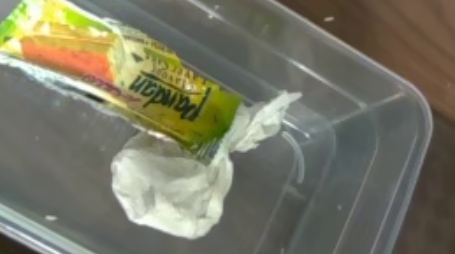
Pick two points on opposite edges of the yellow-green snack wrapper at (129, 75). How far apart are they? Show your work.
True size ≈ 13.3 cm
Endpoints: (7, 18), (230, 122)
Apparent size = √((230 - 7)² + (122 - 18)²) = 246 px
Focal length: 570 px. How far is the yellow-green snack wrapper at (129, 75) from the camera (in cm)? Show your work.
Depth = focal length · true size / apparent size = 570 · 13.3 / 246 = 30.8 cm
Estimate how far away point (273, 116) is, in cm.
30.2
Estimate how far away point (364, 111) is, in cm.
28.3
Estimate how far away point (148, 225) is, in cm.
30.7
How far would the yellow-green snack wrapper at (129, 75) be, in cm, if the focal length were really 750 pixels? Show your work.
Depth = focal length · true size / apparent size = 750 · 13.3 / 246 = 40.5 cm
